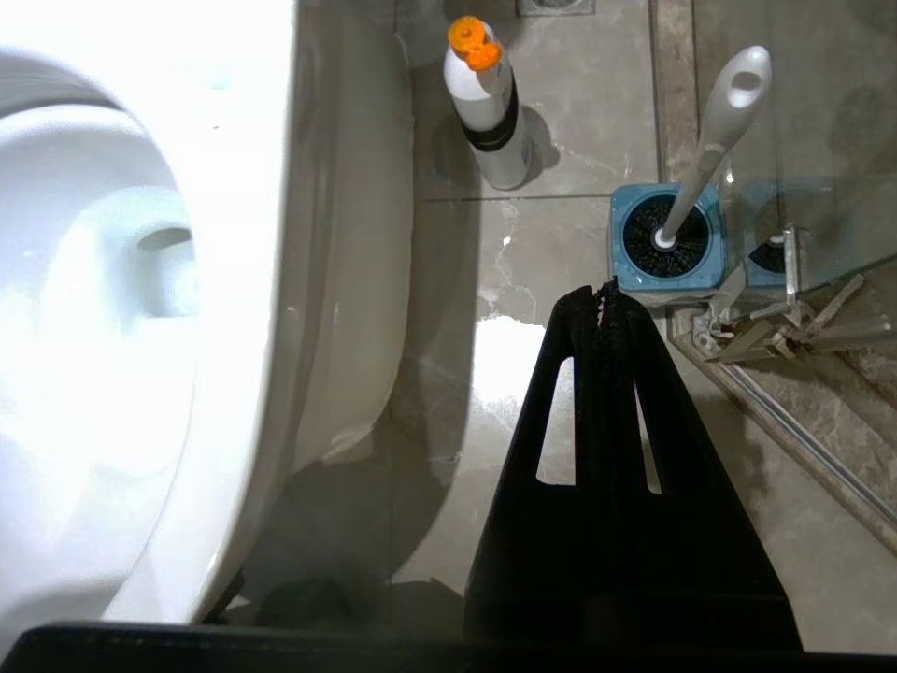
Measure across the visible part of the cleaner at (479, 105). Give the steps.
Physical size ≈ 5.9 cm
Endpoints: (457, 114), (517, 91)
Size in pixels = √((517 - 457)² + (114 - 91)²) = 64 px
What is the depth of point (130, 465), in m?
0.472
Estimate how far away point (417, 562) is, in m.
0.712
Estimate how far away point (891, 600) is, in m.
0.652
